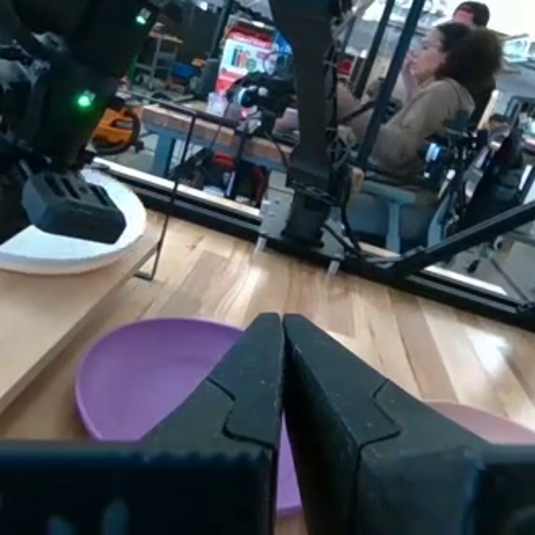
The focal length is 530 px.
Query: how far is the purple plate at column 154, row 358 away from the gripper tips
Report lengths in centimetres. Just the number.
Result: 32.0
